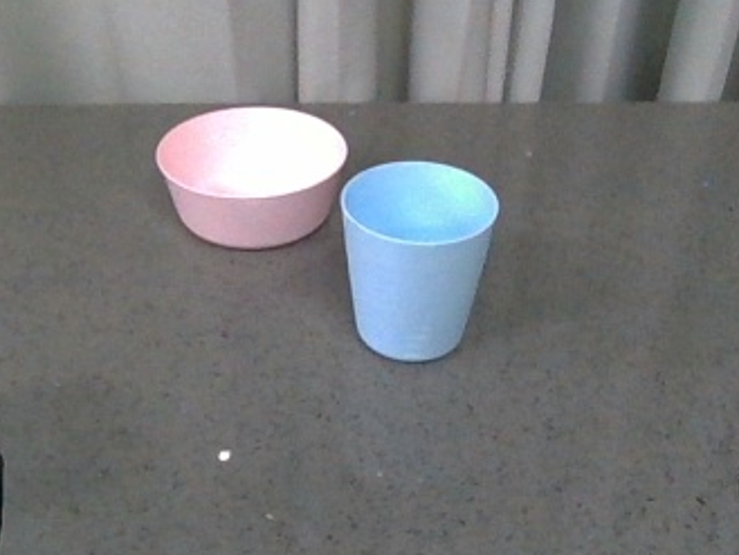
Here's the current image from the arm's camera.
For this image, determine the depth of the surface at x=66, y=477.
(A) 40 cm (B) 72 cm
(A) 40 cm
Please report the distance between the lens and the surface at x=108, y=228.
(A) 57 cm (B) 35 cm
(A) 57 cm
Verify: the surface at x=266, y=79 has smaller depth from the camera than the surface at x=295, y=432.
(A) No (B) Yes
(A) No
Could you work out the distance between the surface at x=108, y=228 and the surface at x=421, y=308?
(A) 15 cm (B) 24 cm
(B) 24 cm
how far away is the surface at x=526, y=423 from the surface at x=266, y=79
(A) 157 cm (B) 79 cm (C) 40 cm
(C) 40 cm
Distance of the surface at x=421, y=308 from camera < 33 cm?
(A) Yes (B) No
(B) No
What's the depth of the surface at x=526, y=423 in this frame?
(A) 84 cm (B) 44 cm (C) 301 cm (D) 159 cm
(B) 44 cm
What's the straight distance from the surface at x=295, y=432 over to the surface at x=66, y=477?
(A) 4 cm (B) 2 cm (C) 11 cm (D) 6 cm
(C) 11 cm
